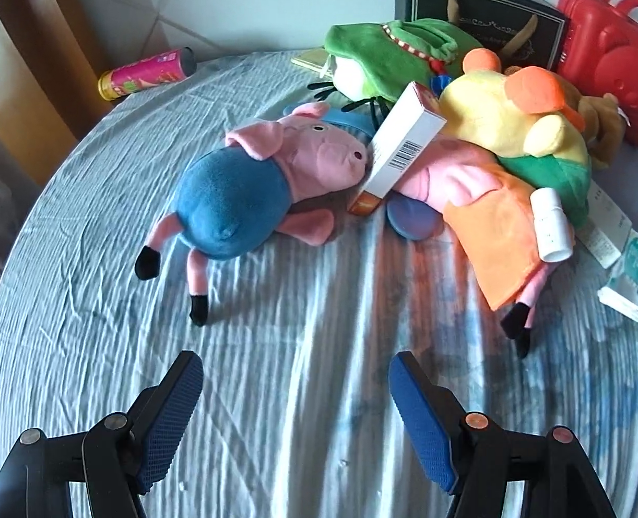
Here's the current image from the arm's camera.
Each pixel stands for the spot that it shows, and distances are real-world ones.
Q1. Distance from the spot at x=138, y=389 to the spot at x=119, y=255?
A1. 158 millimeters

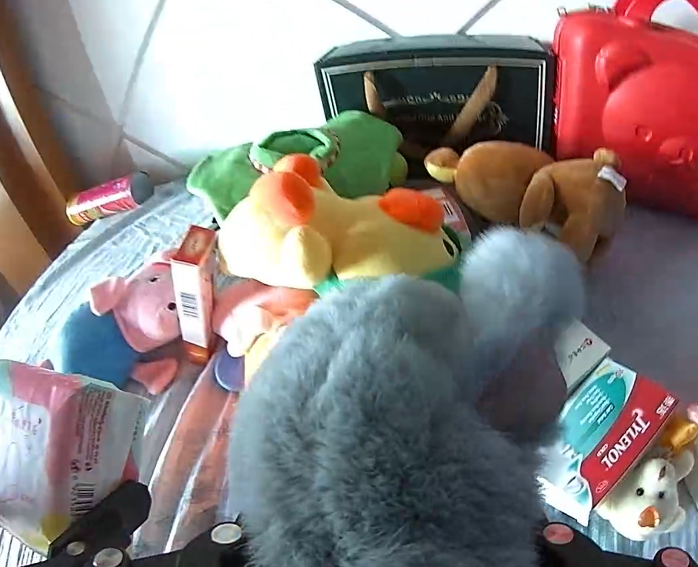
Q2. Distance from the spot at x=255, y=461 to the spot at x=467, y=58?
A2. 455 millimeters

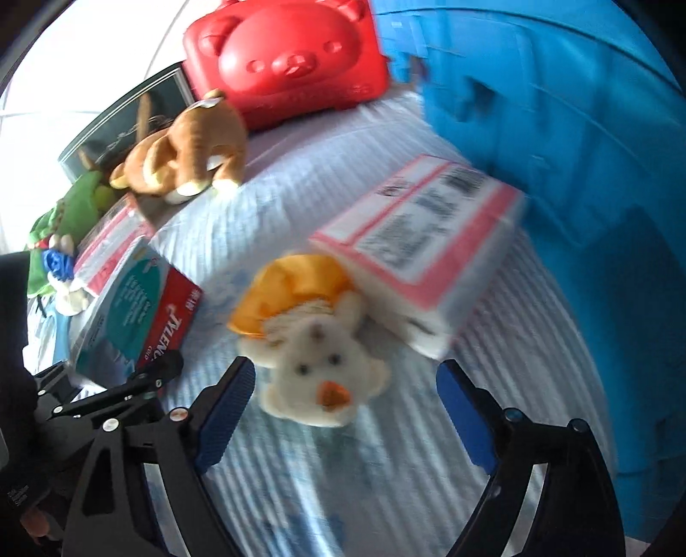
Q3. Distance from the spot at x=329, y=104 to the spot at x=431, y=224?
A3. 330 millimeters

